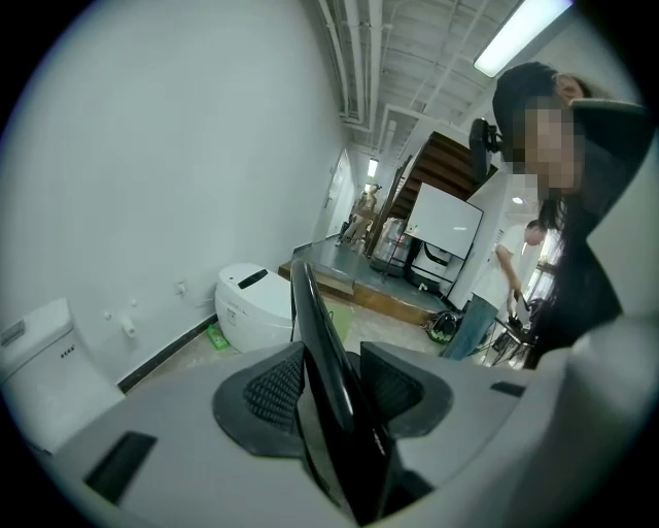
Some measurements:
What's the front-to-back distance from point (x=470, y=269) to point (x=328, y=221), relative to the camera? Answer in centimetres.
179
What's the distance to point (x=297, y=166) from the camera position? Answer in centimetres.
150
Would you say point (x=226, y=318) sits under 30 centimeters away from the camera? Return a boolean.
false
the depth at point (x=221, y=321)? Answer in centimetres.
84
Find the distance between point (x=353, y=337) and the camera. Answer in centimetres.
149
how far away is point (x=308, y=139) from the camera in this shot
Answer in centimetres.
145
